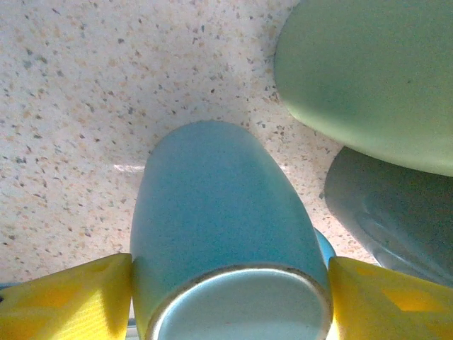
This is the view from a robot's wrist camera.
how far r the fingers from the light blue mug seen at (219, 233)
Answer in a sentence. From the end effector fingertips to the light blue mug seen at (219, 233) it is 2.2 centimeters.
